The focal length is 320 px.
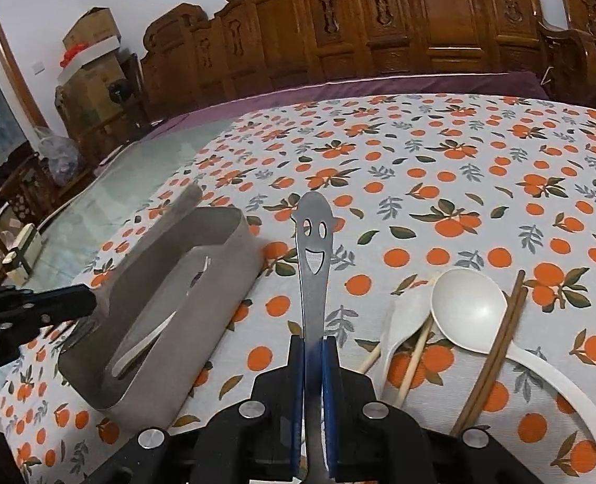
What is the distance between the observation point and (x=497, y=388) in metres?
0.153

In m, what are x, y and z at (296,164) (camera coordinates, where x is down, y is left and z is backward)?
(-0.108, 0.002, -0.441)

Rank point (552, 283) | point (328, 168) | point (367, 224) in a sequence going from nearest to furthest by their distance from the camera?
1. point (552, 283)
2. point (367, 224)
3. point (328, 168)

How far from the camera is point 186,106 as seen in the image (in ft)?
5.519

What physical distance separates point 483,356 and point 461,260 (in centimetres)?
8.7

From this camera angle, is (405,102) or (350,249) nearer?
(350,249)

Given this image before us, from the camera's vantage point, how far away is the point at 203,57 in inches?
57.57

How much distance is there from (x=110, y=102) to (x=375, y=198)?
199.8cm

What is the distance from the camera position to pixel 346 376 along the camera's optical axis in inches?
3.73

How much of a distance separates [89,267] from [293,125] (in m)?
0.430

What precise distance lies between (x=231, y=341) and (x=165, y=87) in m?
1.918

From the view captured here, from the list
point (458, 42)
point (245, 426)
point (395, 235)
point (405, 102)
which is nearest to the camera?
point (245, 426)

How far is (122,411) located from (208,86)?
1.700 meters

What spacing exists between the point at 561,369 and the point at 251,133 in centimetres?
60.9

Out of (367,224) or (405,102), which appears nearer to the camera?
(367,224)

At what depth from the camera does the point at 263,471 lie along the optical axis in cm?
6.1

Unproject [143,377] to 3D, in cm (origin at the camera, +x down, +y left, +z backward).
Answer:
(8.8, 10.4, -18.3)

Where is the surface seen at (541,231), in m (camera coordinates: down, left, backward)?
(-0.014, -0.214, -0.226)

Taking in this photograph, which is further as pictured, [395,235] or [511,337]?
[395,235]

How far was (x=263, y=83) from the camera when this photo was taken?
4.519ft

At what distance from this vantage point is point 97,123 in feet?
5.296

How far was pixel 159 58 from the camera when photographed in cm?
159.9

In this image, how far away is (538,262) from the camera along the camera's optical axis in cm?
20.6
